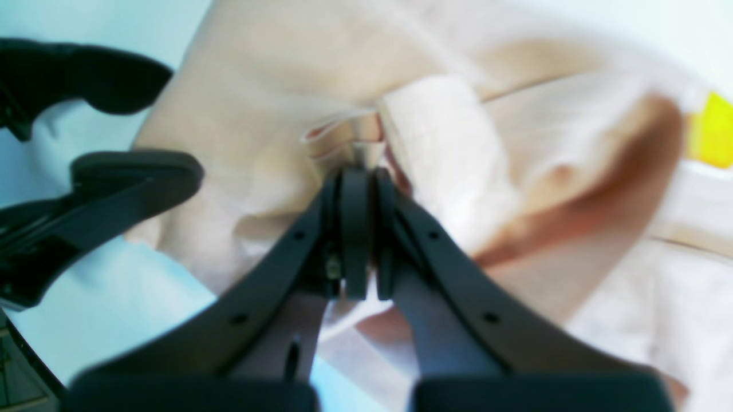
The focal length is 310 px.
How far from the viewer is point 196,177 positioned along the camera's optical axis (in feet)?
0.515

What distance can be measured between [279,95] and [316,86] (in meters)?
0.020

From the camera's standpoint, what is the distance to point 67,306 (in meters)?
0.196

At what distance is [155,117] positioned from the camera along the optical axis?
0.546 feet

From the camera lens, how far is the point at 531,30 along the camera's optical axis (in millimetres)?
136

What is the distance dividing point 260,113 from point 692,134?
0.191 m

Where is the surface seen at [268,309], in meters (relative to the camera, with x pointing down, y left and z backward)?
(0.020, 0.019, -0.060)

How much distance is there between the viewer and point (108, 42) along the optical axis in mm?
176

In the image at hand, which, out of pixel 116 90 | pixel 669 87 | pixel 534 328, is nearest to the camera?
pixel 534 328

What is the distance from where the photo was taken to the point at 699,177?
0.127 meters

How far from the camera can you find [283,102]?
6.21 inches

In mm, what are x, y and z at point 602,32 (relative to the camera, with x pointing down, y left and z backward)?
(-73, -98, -129)

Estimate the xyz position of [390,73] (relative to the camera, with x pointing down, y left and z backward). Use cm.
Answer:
(-6.2, -1.1, -14.7)

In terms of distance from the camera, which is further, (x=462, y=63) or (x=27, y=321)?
(x=27, y=321)

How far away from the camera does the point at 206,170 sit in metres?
0.164

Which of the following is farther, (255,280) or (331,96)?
(331,96)

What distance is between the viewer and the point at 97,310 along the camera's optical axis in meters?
0.191

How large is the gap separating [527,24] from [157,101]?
0.617ft

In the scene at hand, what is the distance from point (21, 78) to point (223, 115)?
0.118 meters

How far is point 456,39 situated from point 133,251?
209 mm

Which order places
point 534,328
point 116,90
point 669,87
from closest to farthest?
point 534,328 < point 669,87 < point 116,90

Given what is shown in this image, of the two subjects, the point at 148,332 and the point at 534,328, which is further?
the point at 148,332

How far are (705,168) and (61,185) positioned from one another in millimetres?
337
